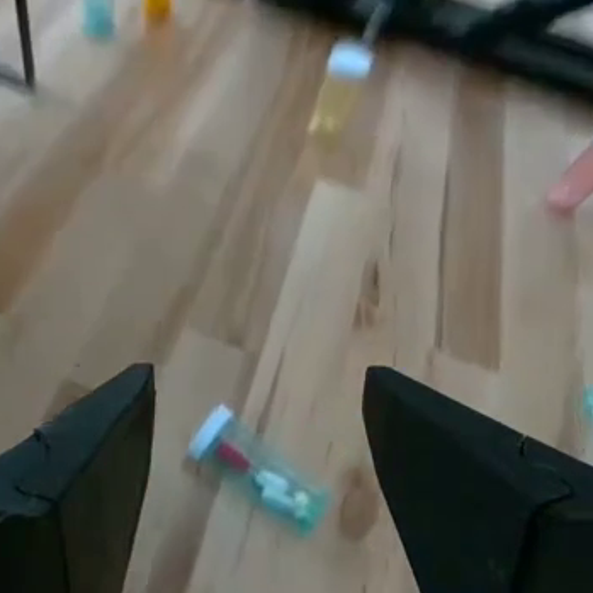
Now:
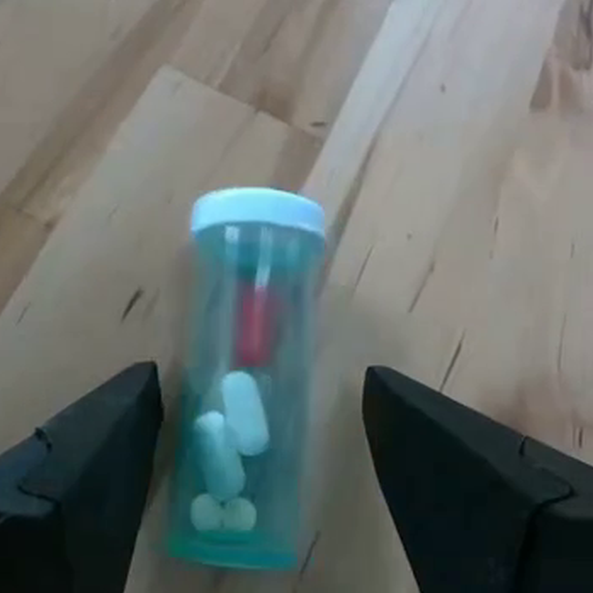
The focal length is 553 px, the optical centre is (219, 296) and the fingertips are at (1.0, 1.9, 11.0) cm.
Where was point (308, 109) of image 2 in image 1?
[252, 338]
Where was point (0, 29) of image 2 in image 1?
[111, 316]
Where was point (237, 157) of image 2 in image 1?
[220, 375]
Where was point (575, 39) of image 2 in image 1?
[370, 291]
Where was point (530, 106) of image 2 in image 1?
[352, 326]
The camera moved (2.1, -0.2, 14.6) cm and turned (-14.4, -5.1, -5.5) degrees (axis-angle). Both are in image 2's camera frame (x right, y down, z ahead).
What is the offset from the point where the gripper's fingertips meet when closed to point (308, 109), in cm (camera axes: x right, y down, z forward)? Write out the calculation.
Same point in image 1: (252, 338)
Lens distortion: small
Corrected for the turn = (252, 338) rotated by (14.4, 5.1, 5.5) degrees = (305, 203)
Disparity in y = 203 − 109 = 94 px
Pixels from centre = 203 − 296 = -93 px
Depth = (focal length × move down − pixels from centre × move ahead) / disparity = (553 × (-0.2) − (-93) × 14.6) / 94 = (-110.6 − (-1357.8)) / 94 = 1247.2 / 94 = 13.3 cm
Right of the camera = (x − centre x) × depth / focal length = (308 − 219) × 13.3 / 553 = 2.1 cm
Down from the camera = (y − centre y) × depth / focal length = (109 − 296) × 13.3 / 553 = -4.5 cm
Offset = (right, down, depth) − fingertips = (2.1, -4.5, 13.3) − (1.0, 1.9, 11.0) = (1.1, -6.4, 2.3) cm
Is that point where the fingertips would close? no
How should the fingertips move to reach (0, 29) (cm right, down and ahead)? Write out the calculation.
Same point in image 1: (111, 316)
Lens distortion: small
Corrected for the turn = (111, 316) rotated by (14.4, 5.1, 5.5) degrees = (165, 168)
Disparity in x = 165 − 0 = 165 px
Pixels from centre = 165 − 219 = -54 px
Depth = (focal length × move right − pixels from centre × move ahead) / disparity = (553 × 2.1 − (-54) × 14.6) / 165 = (1161.3 − (-788.4)) / 165 = 1949.7 / 165 = 11.8 cm
Right of the camera = (x − centre x) × depth / focal length = (0 − 219) × 11.8 / 553 = -4.7 cm
Down from the camera = (y − centre y) × depth / focal length = (29 − 296) × 11.8 / 553 = -5.7 cm
Offset = (right, down, depth) − fingertips = (-4.7, -5.7, 11.8) − (1.0, 1.9, 11.0) = (-5.7, -7.6, 0.8) cm
Is that point where the fingertips would close? no
